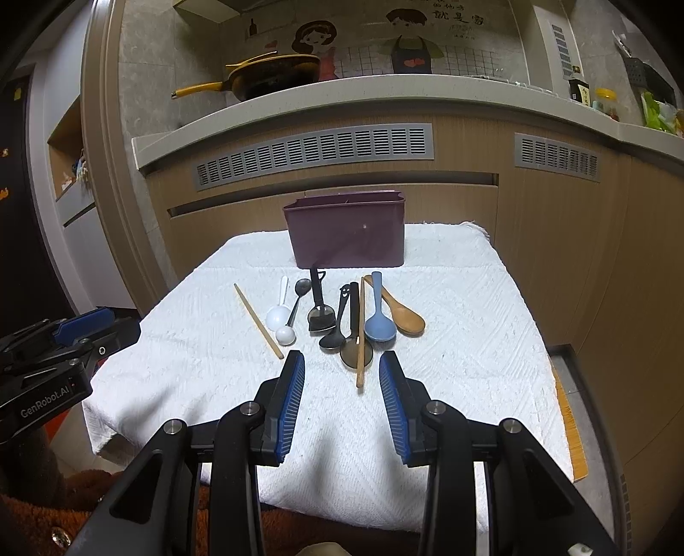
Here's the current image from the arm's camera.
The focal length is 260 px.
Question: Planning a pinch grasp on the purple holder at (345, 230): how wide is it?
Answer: approx. 179 millimeters

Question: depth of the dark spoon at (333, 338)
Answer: approx. 284 millimeters

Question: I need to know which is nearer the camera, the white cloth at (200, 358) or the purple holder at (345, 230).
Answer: the white cloth

